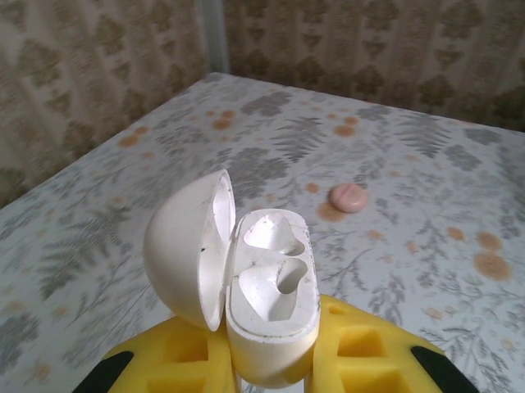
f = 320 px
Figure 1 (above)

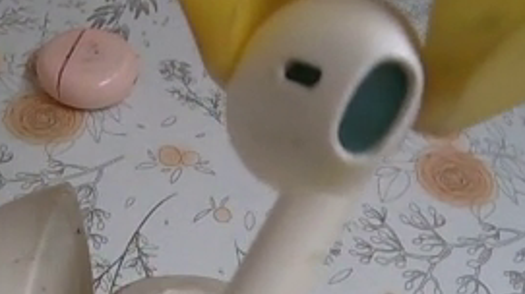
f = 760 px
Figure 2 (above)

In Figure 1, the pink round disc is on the right.
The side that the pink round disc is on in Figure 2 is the left.
